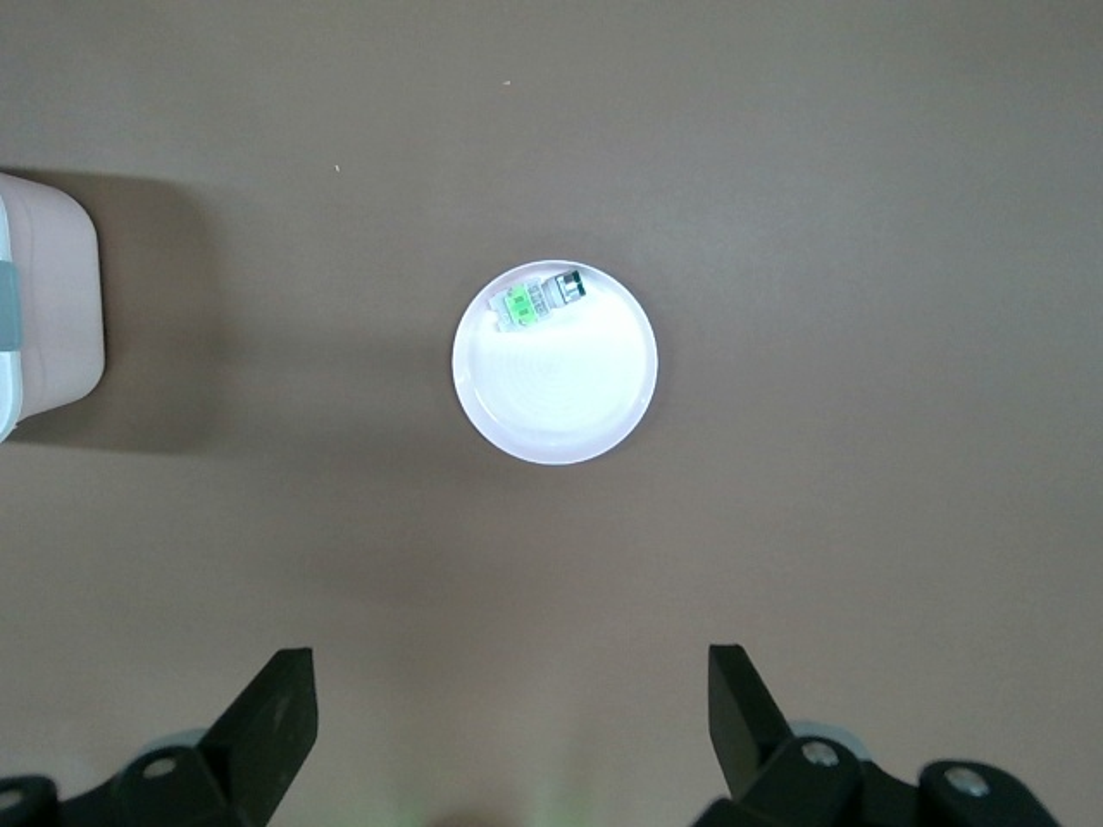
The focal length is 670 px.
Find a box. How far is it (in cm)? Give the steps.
Pixel: (45, 295)
Opposite edges: (52, 186), (52, 409)
Apparent span = 409 - 186 = 223 px
Actual span ≈ 19.1 cm
Distance = focal length * actual span / apparent span = 670 * 19.1 / 223 = 57.4 cm
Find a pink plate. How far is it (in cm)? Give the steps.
Pixel: (569, 405)
Opposite edges: (482, 289), (628, 436)
Apparent span = sqrt((628 - 482)^2 + (436 - 289)^2) = 207 px
Actual span ≈ 18.6 cm
Distance = focal length * actual span / apparent span = 670 * 18.6 / 207 = 60.2 cm
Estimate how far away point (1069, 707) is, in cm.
66.5
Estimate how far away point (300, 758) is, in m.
0.140
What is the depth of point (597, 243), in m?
0.596
